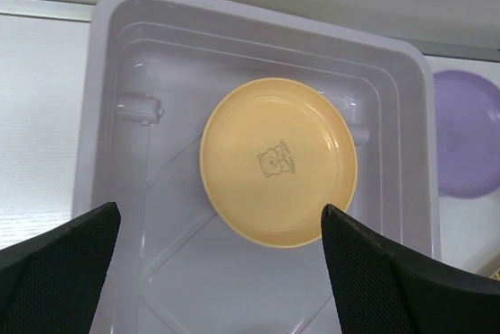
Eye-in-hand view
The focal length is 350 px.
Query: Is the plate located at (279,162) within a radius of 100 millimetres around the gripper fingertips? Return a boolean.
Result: false
